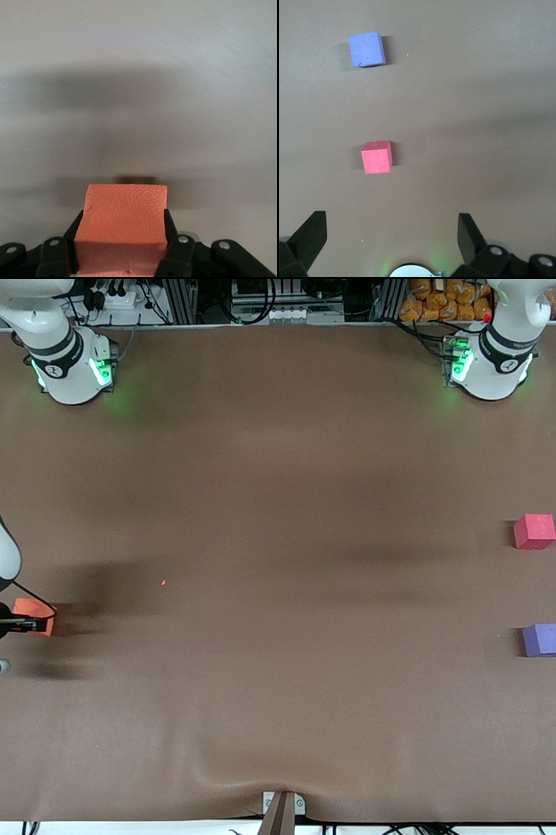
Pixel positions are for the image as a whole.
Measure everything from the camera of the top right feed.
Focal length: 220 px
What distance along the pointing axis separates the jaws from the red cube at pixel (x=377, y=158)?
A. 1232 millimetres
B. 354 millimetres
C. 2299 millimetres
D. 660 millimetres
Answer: B. 354 millimetres
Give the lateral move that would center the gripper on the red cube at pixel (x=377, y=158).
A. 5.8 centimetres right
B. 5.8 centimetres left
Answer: B. 5.8 centimetres left
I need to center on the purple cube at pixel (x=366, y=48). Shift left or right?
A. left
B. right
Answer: A. left
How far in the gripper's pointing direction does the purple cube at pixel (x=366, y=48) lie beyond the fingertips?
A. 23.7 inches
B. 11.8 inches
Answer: B. 11.8 inches
